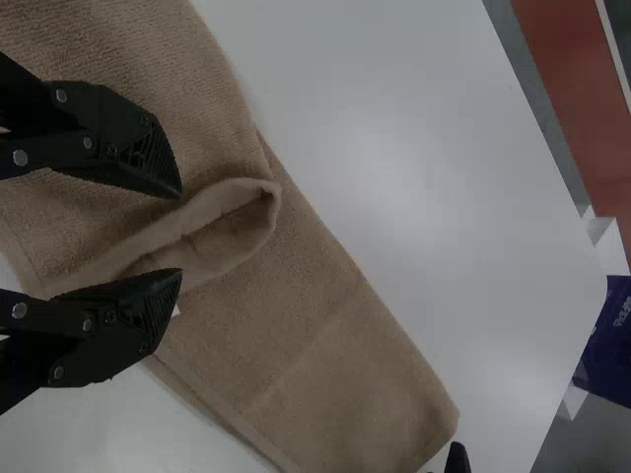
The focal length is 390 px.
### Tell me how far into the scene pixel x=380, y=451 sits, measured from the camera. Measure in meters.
0.360 meters

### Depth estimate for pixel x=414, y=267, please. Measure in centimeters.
39.9 centimeters

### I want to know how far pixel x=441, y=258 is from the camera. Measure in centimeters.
42.0 centimeters

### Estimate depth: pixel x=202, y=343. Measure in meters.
0.277 meters

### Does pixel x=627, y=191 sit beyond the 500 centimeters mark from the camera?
No

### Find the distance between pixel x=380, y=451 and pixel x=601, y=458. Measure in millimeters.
3148 millimeters

